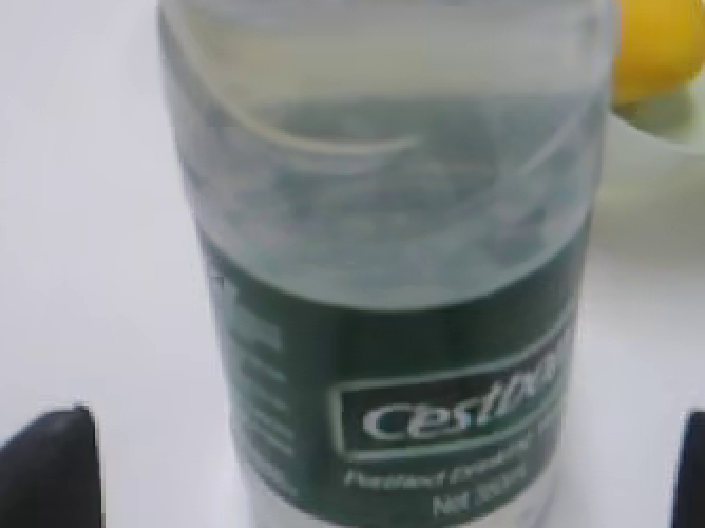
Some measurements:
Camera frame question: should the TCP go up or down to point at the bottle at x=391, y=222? up
